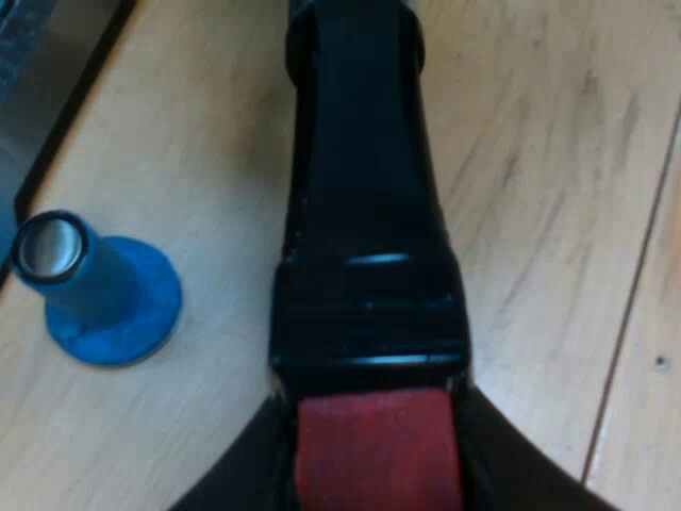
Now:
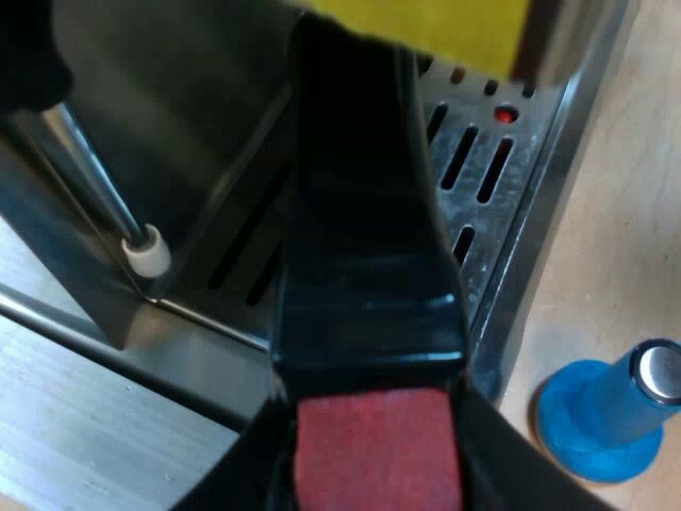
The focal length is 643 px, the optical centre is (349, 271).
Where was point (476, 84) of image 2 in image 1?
out of view
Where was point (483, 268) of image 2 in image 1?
out of view
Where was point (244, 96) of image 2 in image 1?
out of view
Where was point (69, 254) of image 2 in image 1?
out of view
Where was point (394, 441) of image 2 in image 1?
moved
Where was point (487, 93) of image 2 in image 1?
out of view
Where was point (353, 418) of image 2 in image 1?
moved
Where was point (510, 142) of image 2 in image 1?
out of view
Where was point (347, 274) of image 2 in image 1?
moved
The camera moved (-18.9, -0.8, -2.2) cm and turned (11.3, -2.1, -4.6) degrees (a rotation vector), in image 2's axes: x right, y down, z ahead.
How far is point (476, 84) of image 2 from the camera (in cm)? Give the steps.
Match in image 1: out of view, so can't triangulate
Depth ≈ 29.6 cm
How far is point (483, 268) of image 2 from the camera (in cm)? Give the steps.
Match in image 1: out of view, so can't triangulate
Depth ≈ 25.2 cm
